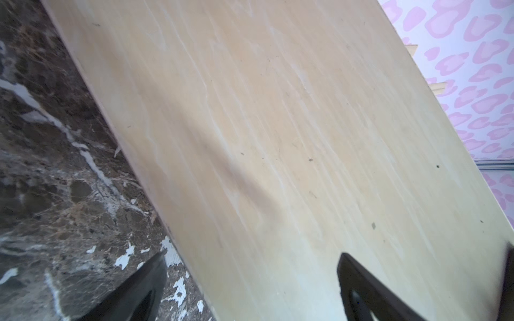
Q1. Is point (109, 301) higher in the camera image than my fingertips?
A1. no

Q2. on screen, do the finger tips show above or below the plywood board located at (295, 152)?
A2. below

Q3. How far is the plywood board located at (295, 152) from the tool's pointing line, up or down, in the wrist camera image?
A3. up by 0.023 meters

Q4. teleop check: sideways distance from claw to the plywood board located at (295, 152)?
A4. right by 0.038 meters

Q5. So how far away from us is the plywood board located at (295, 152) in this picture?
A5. 0.156 meters

